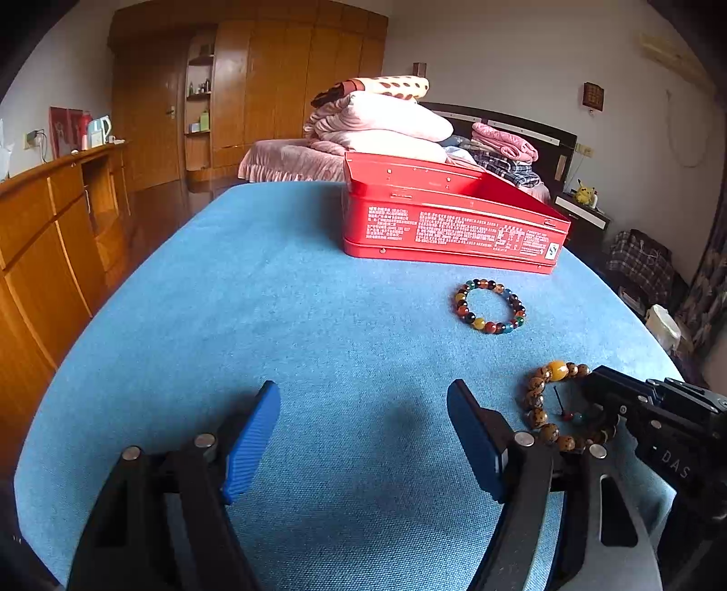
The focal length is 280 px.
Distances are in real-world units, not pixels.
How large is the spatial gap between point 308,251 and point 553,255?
0.860 feet

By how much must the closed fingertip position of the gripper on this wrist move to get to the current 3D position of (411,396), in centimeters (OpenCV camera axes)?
(2.5, 0.9, 0.4)

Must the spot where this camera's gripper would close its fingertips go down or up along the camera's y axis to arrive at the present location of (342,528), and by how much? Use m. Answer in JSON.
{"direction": "down", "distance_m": 0.046}

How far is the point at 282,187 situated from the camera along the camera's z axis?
419 millimetres

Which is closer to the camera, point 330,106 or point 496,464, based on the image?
point 496,464

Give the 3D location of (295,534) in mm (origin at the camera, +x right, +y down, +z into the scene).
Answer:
(-25, 83, 76)

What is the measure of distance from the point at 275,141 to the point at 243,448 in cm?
216.1

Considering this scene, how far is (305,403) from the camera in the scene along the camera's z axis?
0.126 m

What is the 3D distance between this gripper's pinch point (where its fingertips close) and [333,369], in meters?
0.021

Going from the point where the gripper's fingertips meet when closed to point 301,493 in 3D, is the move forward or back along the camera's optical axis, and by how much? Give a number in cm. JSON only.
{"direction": "back", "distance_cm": 4.0}

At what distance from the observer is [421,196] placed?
0.212 m

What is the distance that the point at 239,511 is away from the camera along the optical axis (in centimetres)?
7.9

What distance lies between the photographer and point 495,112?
2.015 metres

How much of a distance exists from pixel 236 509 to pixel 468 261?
26.2cm

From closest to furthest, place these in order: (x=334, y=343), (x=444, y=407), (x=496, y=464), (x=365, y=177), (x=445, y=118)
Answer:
(x=496, y=464) → (x=444, y=407) → (x=334, y=343) → (x=365, y=177) → (x=445, y=118)

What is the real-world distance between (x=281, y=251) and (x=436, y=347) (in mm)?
161

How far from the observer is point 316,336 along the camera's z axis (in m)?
0.163

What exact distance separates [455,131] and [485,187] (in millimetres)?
2766

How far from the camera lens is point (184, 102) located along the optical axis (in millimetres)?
2122

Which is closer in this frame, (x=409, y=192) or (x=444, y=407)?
(x=444, y=407)

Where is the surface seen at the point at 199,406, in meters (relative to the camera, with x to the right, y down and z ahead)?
(-0.080, 0.047, 0.113)

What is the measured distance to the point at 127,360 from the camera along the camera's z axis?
0.123m

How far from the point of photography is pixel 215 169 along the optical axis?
2619mm

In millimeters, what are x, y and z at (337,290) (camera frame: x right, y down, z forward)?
(-19, -14, 202)

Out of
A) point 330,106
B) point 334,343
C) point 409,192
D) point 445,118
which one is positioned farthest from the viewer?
point 445,118

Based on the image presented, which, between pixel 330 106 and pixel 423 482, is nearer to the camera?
pixel 423 482

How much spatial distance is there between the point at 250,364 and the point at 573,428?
187 millimetres
